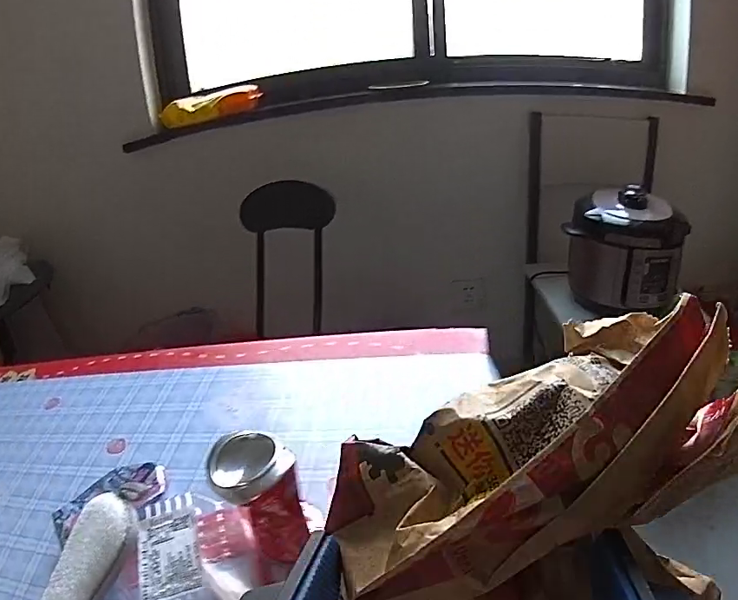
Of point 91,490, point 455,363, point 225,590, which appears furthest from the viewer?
point 455,363

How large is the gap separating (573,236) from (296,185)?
2.062 feet

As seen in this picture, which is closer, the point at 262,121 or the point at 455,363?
the point at 455,363

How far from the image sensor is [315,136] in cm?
130.2

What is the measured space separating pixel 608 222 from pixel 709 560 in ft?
2.691

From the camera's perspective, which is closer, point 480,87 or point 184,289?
point 480,87

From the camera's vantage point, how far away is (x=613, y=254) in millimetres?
1058

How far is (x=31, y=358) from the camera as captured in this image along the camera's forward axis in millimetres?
1434

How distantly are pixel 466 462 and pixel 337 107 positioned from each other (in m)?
1.265

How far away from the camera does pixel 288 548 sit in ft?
1.113

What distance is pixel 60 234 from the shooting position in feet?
4.511

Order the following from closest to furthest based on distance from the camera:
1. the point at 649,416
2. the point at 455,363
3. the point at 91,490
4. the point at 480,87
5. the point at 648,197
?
1. the point at 649,416
2. the point at 91,490
3. the point at 455,363
4. the point at 648,197
5. the point at 480,87

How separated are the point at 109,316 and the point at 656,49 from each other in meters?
1.792

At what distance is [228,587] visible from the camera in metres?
0.311

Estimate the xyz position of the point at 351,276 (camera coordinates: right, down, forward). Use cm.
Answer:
(-4.9, -6.5, 148.3)

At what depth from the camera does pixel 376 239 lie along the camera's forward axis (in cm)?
143.6

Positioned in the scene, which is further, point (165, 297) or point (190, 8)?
point (165, 297)

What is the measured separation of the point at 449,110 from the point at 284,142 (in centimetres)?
41.4

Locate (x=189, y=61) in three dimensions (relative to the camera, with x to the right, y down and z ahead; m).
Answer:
(-0.511, -0.669, 1.321)

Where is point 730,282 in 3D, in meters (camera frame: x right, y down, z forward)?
(1.162, -0.105, 1.462)

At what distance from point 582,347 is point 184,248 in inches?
55.68

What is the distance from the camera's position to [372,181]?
4.470 feet

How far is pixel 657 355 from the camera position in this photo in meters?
0.089
